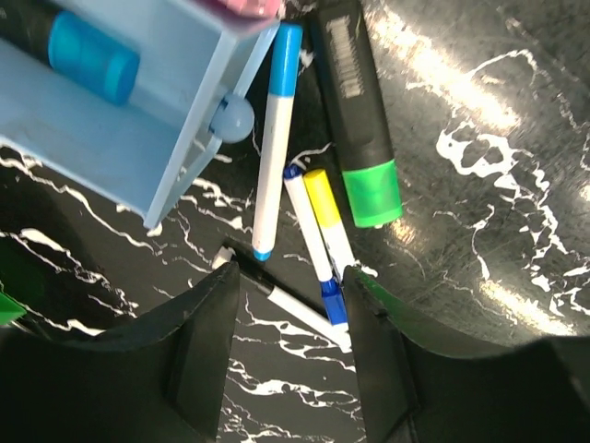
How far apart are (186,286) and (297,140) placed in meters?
0.121

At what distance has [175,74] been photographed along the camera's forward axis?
0.173m

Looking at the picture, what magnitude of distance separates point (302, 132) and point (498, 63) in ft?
0.322

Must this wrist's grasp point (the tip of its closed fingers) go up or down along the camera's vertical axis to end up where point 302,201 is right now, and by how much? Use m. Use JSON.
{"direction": "up", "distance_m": 0.032}

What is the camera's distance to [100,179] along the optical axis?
0.133 meters

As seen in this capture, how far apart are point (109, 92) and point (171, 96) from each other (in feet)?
0.091

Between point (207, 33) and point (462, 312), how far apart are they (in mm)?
219

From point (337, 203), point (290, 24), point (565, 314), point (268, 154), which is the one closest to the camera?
point (290, 24)

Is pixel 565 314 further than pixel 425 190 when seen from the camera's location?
Yes

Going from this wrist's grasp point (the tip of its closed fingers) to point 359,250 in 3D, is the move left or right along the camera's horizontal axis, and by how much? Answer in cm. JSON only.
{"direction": "right", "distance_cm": 4.0}

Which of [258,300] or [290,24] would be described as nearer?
[290,24]

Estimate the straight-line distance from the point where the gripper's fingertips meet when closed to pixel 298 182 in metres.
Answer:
0.059

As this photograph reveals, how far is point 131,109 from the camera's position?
17.7 cm

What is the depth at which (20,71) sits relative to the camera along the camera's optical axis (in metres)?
0.154

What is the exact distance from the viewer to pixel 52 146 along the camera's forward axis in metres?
0.133

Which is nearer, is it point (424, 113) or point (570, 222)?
point (424, 113)

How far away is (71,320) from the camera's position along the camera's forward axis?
256mm

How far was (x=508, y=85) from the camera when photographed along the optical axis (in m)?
0.172

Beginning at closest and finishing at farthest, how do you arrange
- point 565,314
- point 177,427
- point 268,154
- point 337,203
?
point 177,427
point 268,154
point 337,203
point 565,314

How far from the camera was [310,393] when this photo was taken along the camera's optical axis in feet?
0.906

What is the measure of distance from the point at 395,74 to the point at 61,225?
0.213 metres

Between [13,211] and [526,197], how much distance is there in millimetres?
302

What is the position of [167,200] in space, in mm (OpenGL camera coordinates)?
(-46, 9, -129)

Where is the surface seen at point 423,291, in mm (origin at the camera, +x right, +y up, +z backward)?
(81, -42, -228)

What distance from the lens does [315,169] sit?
7.69 inches

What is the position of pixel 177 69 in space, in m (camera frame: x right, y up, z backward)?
(-0.057, 0.075, -0.171)

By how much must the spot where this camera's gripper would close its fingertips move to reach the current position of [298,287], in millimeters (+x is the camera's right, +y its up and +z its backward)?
(3, -21, -82)
